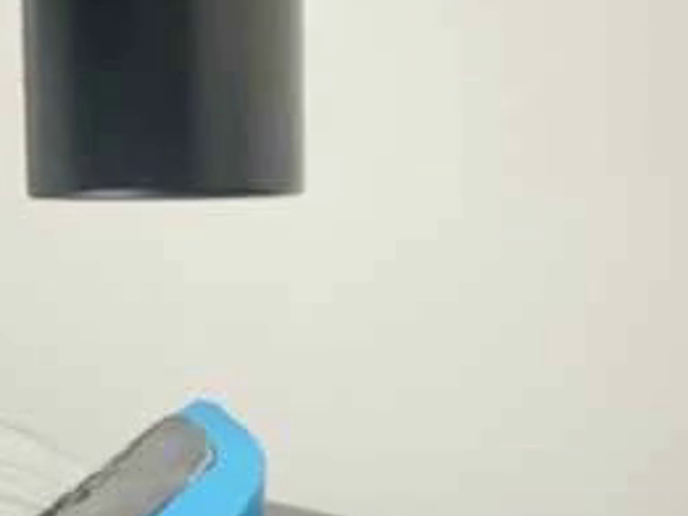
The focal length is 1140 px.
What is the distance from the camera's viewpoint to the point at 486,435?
1.419ft

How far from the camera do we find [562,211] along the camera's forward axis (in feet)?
1.37

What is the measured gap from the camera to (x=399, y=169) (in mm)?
445

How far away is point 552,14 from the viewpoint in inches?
16.23

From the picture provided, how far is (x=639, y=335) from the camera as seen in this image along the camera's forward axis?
407 millimetres

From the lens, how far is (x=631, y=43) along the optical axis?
0.40m

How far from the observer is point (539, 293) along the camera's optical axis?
42.4 cm

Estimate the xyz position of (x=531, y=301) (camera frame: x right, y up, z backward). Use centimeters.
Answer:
(6.7, -1.6, -42.6)

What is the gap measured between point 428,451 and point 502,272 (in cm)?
7.4

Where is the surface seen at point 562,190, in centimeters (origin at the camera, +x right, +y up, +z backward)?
(7.6, 2.3, -41.7)

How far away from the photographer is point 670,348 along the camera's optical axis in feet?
1.32

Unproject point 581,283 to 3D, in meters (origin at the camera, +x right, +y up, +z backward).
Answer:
(0.082, -0.009, -0.417)

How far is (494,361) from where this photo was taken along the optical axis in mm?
432
